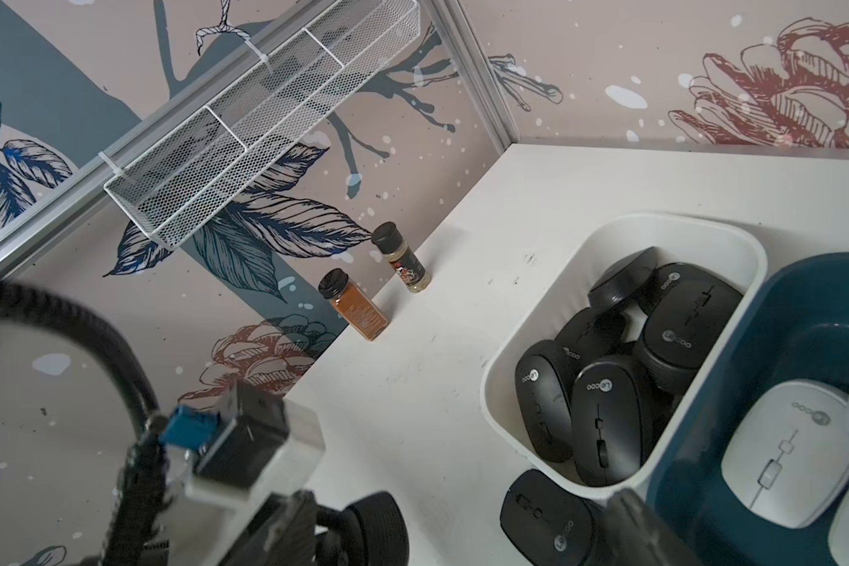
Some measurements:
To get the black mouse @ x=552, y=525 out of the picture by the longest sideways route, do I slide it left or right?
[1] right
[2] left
[2]

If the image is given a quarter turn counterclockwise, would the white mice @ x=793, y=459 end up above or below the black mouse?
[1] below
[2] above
[2]

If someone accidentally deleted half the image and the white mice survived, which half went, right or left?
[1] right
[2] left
[2]

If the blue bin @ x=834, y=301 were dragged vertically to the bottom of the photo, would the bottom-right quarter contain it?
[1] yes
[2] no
[1]

